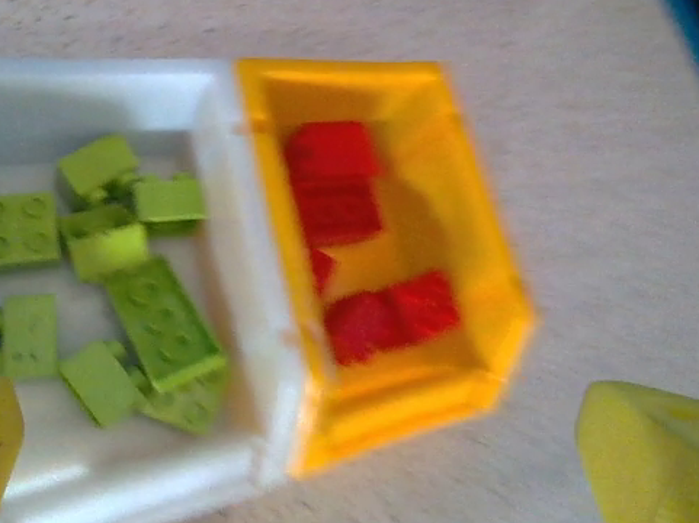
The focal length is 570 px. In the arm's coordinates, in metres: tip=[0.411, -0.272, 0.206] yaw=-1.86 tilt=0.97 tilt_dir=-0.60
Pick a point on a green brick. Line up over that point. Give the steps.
Green brick: pixel (96, 376)
Where the gripper would land: (128, 437)
Gap right in the image ≈ -0.020 m
Gap up in the image ≈ 0.021 m
Image right, in the arm's axes = (cos(yaw), sin(yaw)) = (cos(-1.86), sin(-1.86)) = (-0.285, -0.958)
Image up, in the arm's axes = (-sin(yaw), cos(yaw)) = (0.958, -0.285)
Move = gap right * image right + gap up * image up = -0.020 * (-0.285, -0.958) + 0.021 * (0.958, -0.285) = (0.026, 0.013) m
Target = tip + move = (0.411, -0.272) + (0.026, 0.013) = (0.437, -0.259) m
Length of the move = sqrt(0.026^2 + 0.013^2) = 0.029 m
Lined up before the move (within 0.02 m)? 0.029 >= 0.02, so no
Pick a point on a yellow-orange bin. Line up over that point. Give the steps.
Yellow-orange bin: pixel (442, 227)
Where the gripper would land: (128, 437)
Gap right in the image ≈ 0.146 m
Gap up in the image ≈ 0.106 m
Image right, in the arm's axes = (cos(yaw), sin(yaw)) = (cos(-1.86), sin(-1.86)) = (-0.285, -0.958)
Image up, in the arm's axes = (-sin(yaw), cos(yaw)) = (0.958, -0.285)
Move = gap right * image right + gap up * image up = 0.146 * (-0.285, -0.958) + 0.106 * (0.958, -0.285) = (0.060, -0.170) m
Target = tip + move = (0.411, -0.272) + (0.060, -0.170) = (0.471, -0.442) m
Length of the move = sqrt(0.060^2 + (-0.170)^2) = 0.180 m
Lined up before the move (within 0.02 m)? 0.180 >= 0.02, so no
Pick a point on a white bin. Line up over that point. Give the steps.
White bin: pixel (90, 485)
Where the gripper would land: (128, 437)
Gap right in the image ≈ -0.017 m
Gap up in the image ≈ -0.017 m
Image right, in the arm's axes = (cos(yaw), sin(yaw)) = (cos(-1.86), sin(-1.86)) = (-0.285, -0.958)
Image up, in the arm's axes = (-sin(yaw), cos(yaw)) = (0.958, -0.285)
Move = gap right * image right + gap up * image up = -0.017 * (-0.285, -0.958) + (-0.017) * (0.958, -0.285) = (-0.011, 0.021) m
Target = tip + move = (0.411, -0.272) + (-0.011, 0.021) = (0.400, -0.251) m
Length of the move = sqrt((-0.011)^2 + 0.021^2) = 0.024 m
Lined up before the move (within 0.02 m)? 0.024 >= 0.02, so no
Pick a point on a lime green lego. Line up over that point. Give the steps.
Lime green lego: pixel (16, 224)
Where the gripper would land: (128, 437)
Gap right in the image ≈ -0.061 m
Gap up in the image ≈ 0.085 m
Image right, in the arm's axes = (cos(yaw), sin(yaw)) = (cos(-1.86), sin(-1.86)) = (-0.285, -0.958)
Image up, in the arm's axes = (-sin(yaw), cos(yaw)) = (0.958, -0.285)
Move = gap right * image right + gap up * image up = -0.061 * (-0.285, -0.958) + 0.085 * (0.958, -0.285) = (0.099, 0.034) m
Target = tip + move = (0.411, -0.272) + (0.099, 0.034) = (0.510, -0.238) m
Length of the move = sqrt(0.099^2 + 0.034^2) = 0.105 m
Lined up before the move (within 0.02 m)? 0.105 >= 0.02, so no
